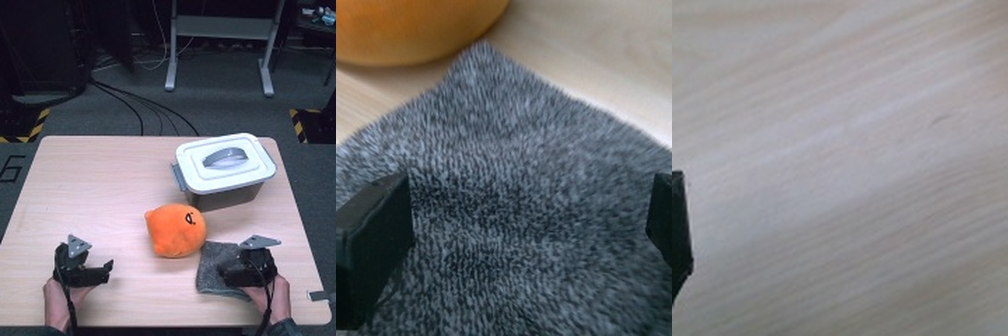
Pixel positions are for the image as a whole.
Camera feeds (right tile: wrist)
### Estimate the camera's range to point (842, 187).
The camera is 0.143 m from point (842, 187).

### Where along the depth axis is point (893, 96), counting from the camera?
The depth is 0.160 m.

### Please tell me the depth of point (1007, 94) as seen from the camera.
It's 0.162 m away.

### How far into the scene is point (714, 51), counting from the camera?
0.167 m, roughly.

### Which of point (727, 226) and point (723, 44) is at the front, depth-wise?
Should be point (727, 226).

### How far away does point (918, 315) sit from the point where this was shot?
Its depth is about 0.126 m.

